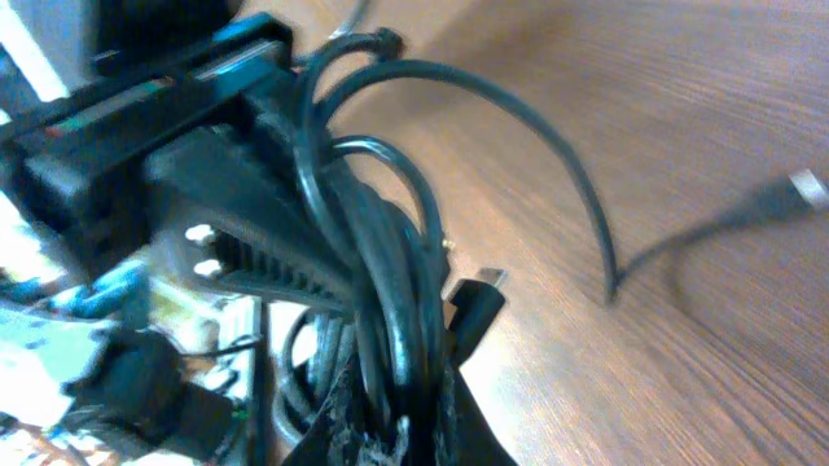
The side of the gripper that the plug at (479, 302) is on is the right.
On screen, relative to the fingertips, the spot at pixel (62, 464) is lower.
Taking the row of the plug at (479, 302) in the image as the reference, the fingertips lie below it.
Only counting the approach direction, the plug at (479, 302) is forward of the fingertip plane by 0.031 meters.
